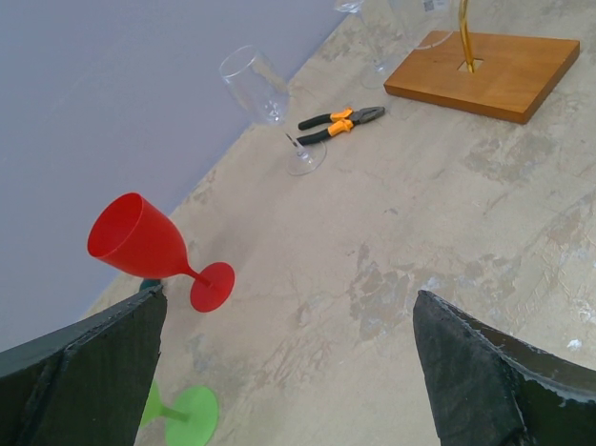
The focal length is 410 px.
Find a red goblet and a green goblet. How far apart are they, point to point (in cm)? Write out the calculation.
Red goblet: pixel (139, 243), depth ≈ 42.6 cm
Green goblet: pixel (191, 419), depth ≈ 45.7 cm
Offset across the image ≈ 20.4 cm
Depth offset = 45.7 − 42.6 = 3.1 cm
Straight-line distance = √(offset across the image² + depth offset²) = √(20.4² + 3.1²) = 20.6 cm
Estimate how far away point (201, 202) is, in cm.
68.2
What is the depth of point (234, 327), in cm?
50.4
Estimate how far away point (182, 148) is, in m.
0.688
